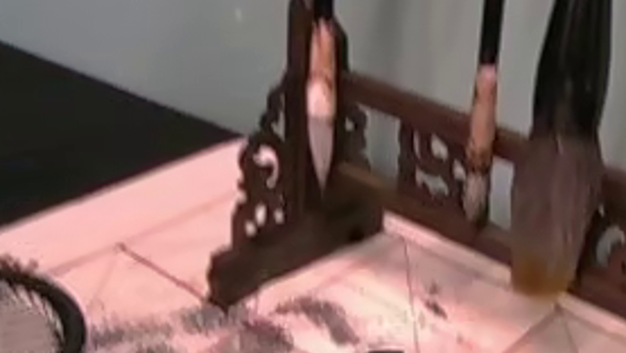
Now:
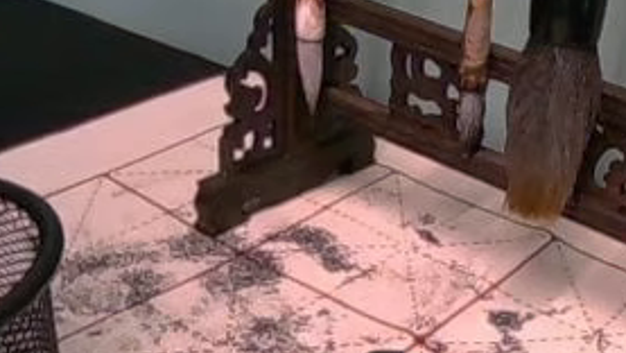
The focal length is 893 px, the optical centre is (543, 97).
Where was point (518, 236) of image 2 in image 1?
[524, 308]
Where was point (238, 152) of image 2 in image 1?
[250, 226]
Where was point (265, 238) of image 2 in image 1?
[275, 310]
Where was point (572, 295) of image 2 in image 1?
out of view
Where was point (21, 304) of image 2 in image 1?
out of view
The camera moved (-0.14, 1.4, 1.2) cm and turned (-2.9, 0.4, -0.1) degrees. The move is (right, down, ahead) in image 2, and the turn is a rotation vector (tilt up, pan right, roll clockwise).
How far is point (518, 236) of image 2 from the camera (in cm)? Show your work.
Same point in image 1: (524, 308)
Lens distortion: small
Without the rotation = (524, 308) rotated by (2.9, -0.4, 0.1) degrees = (518, 261)
Shift in y = 261 − 236 = 25 px
Pixels from centre = 261 − 97 = 164 px
Depth = (focal length × move down − pixels from centre × move ahead) ÷ shift = (893 × 1.4 − 164 × 1.2) ÷ 25 = (1250.2 − 196.8) ÷ 25 = 1053.4 ÷ 25 = 42.1 cm
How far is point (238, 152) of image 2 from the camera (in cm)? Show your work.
Same point in image 1: (250, 226)
Lens distortion: small
Without the rotation = (250, 226) rotated by (2.9, -0.4, 0.1) degrees = (245, 180)
Shift in y = 180 − 152 = 28 px
Pixels from centre = 180 − 97 = 83 px
Depth = (focal length × move down − pixels from centre × move ahead) ÷ shift = (893 × 1.4 − 83 × 1.2) ÷ 28 = (1250.2 − 99.6) ÷ 28 = 1150.6 ÷ 28 = 41.1 cm
